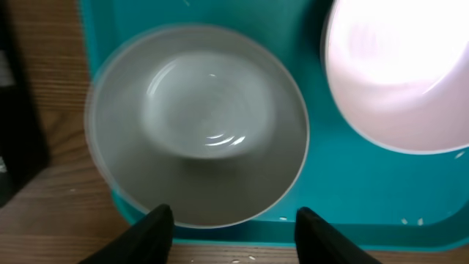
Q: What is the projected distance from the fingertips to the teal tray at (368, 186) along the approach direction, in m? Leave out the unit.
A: 0.086
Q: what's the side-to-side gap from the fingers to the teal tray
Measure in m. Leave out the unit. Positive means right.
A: 0.112
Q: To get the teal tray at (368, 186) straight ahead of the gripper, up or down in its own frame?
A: down
